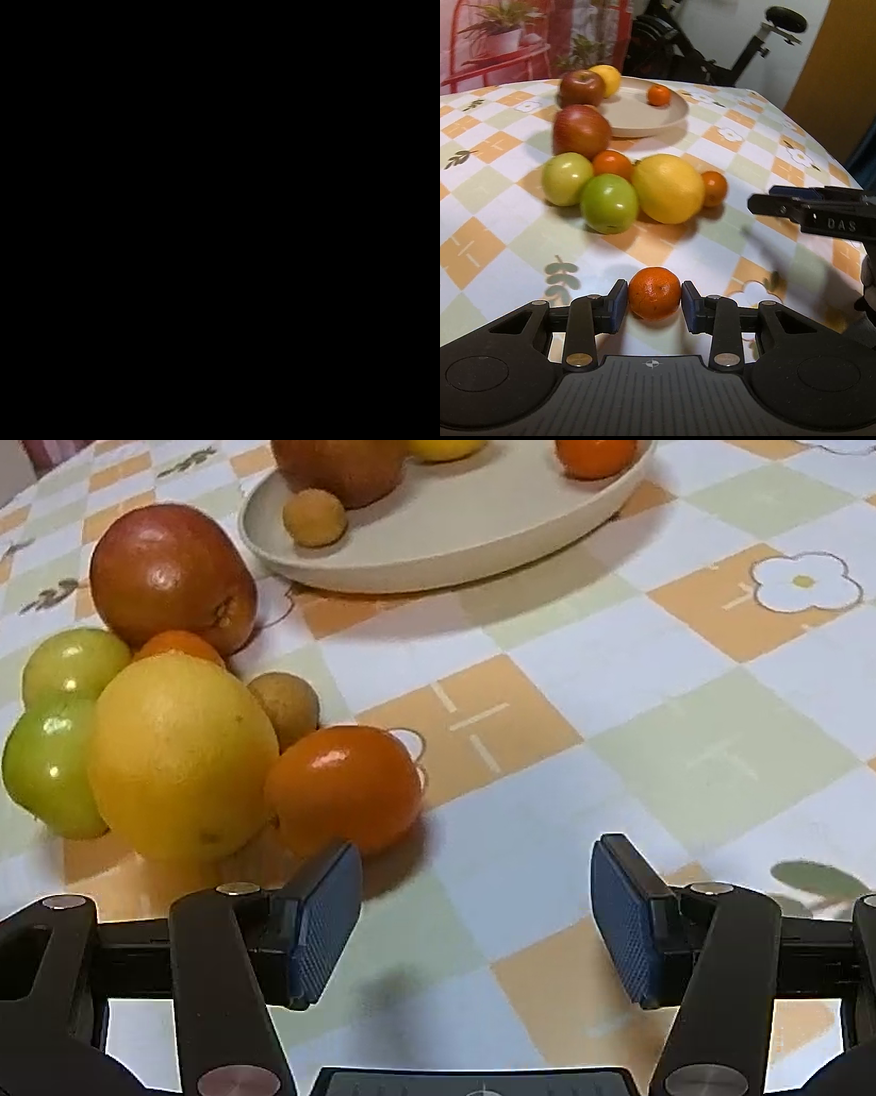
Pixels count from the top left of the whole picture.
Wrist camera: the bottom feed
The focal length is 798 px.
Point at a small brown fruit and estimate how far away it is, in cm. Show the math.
Position in the image: (311, 517)
Edges: (280, 518), (346, 518)
Apparent size = 346 - 280 = 66 px
Real size ≈ 3.0 cm
Depth = focal length · real size / apparent size = 798 · 3.0 / 66 = 36.3 cm
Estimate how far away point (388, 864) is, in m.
0.208
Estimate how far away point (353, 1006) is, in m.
0.174
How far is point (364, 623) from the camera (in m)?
0.307
